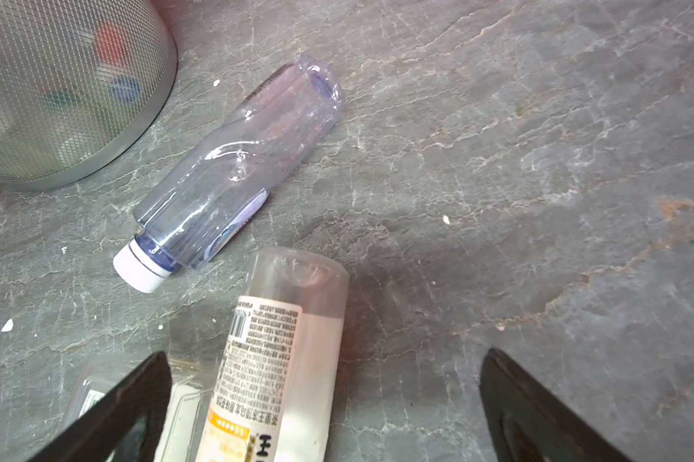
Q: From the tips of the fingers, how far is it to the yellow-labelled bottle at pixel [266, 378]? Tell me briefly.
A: The separation between the fingertips and the yellow-labelled bottle at pixel [266, 378] measures 0.057 meters.
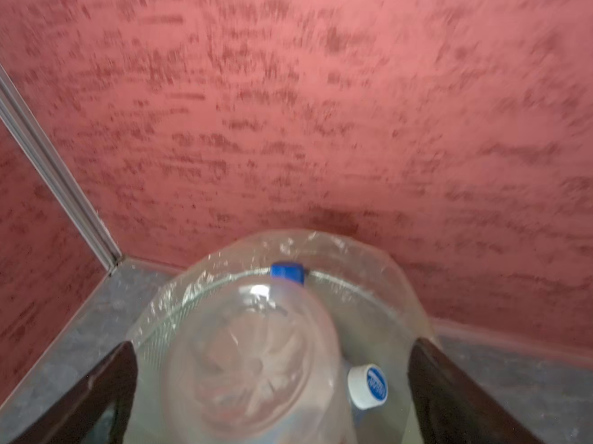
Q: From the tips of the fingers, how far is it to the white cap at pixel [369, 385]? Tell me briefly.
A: The separation between the fingertips and the white cap at pixel [369, 385] measures 0.226 meters.
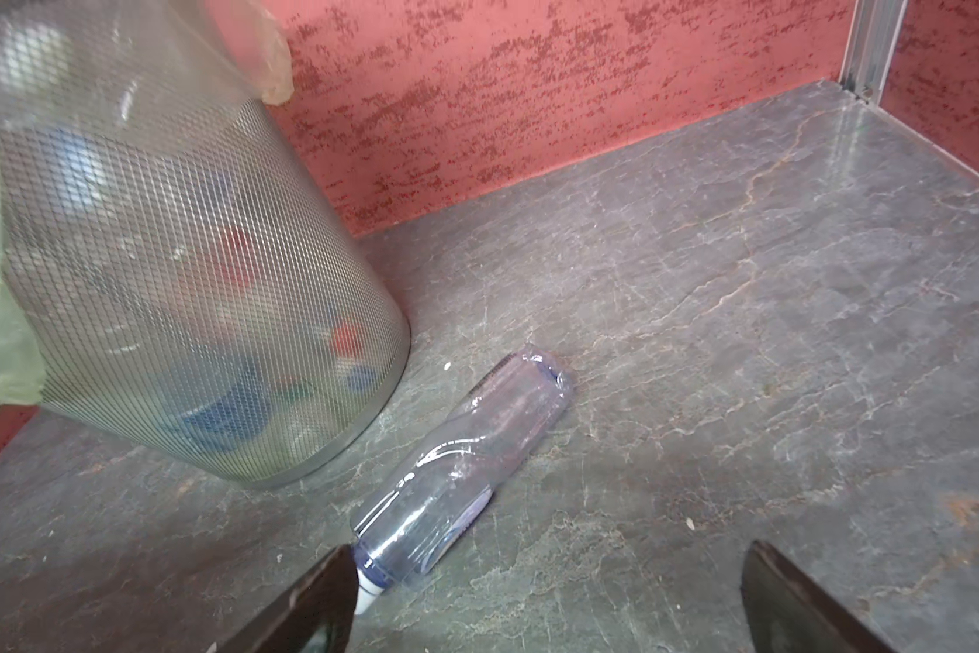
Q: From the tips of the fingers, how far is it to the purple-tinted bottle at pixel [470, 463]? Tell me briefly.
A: The separation between the fingertips and the purple-tinted bottle at pixel [470, 463] measures 0.155 meters.
